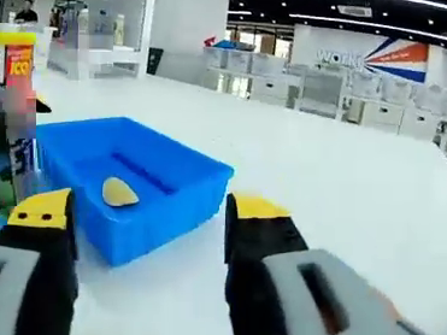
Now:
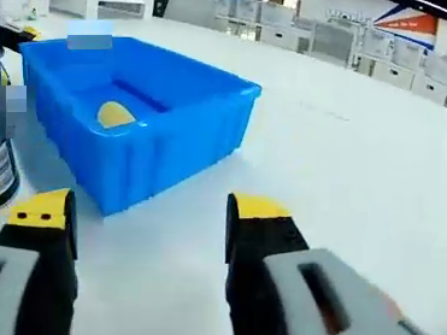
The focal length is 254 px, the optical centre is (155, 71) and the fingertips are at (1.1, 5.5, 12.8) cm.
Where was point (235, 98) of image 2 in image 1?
[214, 178]
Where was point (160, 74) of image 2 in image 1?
[152, 152]
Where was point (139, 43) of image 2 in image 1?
[134, 124]
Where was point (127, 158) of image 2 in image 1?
[128, 231]
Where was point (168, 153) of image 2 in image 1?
[161, 225]
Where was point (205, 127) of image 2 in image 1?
[185, 205]
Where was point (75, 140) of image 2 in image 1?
[89, 216]
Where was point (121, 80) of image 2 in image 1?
[119, 153]
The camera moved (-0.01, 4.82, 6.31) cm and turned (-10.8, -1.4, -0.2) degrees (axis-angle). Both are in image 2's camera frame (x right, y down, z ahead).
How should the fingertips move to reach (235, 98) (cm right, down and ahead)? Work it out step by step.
In image 1: (214, 178)
Lens distortion: too large to triangulate
Estimated depth ≈ 19.1 cm
Right of the camera ≈ 6.3 cm
Down from the camera ≈ 2.1 cm
From the fingertips = (right, down, depth) − fingertips = (6.3, 2.1, 19.1) − (1.1, 5.5, 12.8) = (5.2, -3.4, 6.3) cm
Is that point where the fingertips would close? no
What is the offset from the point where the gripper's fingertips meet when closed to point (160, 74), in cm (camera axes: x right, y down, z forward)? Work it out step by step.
In image 1: (152, 152)
Lens distortion: too large to triangulate
Estimated depth ≈ 32.2 cm
Right of the camera = (x − centre x) × depth ÷ focal length = (160 − 155) × 32.2 ÷ 254 = 0.6 cm
Down from the camera = (y − centre y) × depth ÷ focal length = (74 − 71) × 32.2 ÷ 254 = 0.4 cm
From the fingertips = (right, down, depth) − fingertips = (0.6, 0.4, 32.2) − (1.1, 5.5, 12.8) = (-0.5, -5.1, 19.4) cm
Is that point where the fingertips would close? no
